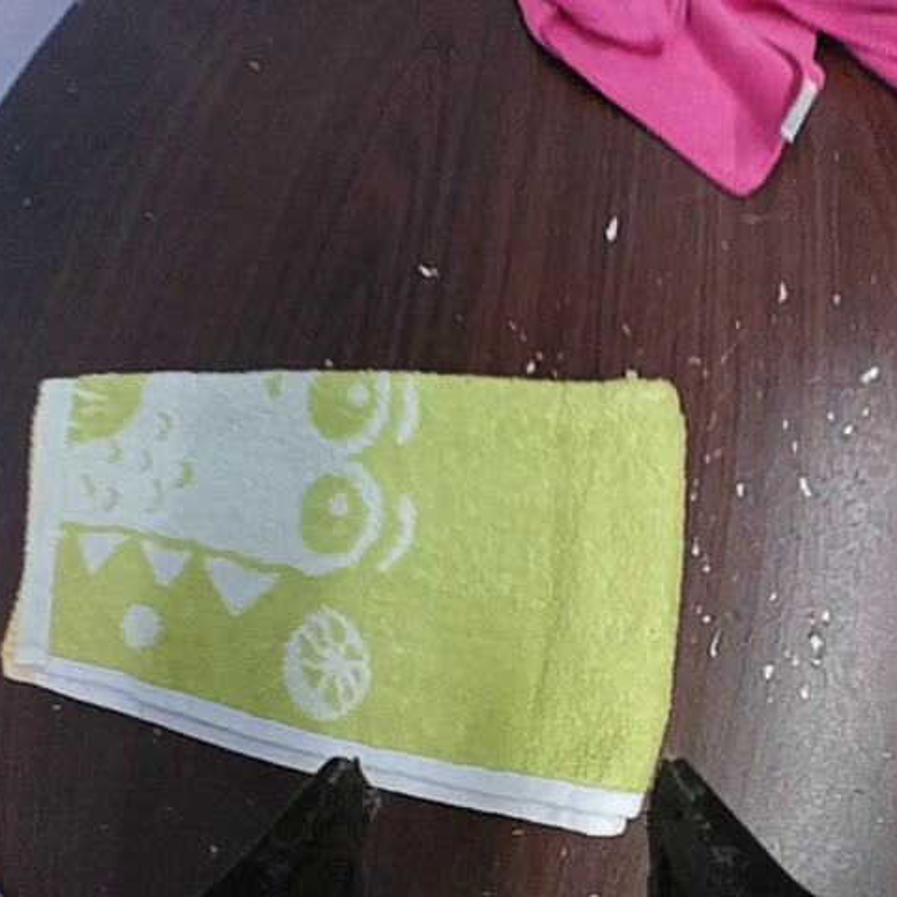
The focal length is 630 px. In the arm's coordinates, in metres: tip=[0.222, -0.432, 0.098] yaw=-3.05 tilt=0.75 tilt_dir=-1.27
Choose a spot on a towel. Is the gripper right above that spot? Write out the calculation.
Towel: pixel (413, 574)
Spot straight below the gripper: (553, 740)
Offset right in the picture ≈ -0.041 m
Offset up in the picture ≈ 0.047 m
Picture right, in the arm's axes = (cos(yaw), sin(yaw)) = (cos(-3.05), sin(-3.05)) = (-0.996, -0.091)
Picture up, in the arm's axes = (-sin(yaw), cos(yaw)) = (0.091, -0.996)
Move = offset right × picture right + offset up × picture up = -0.041 × (-0.996, -0.091) + 0.047 × (0.091, -0.996) = (0.045, -0.043) m
Target = tip + move = (0.222, -0.432) + (0.045, -0.043) = (0.267, -0.475) m
Length of the move = √(0.045² + (-0.043)²) = 0.062 m
Lined up (within 0.02 m)? 0.062 ≥ 0.02, so no
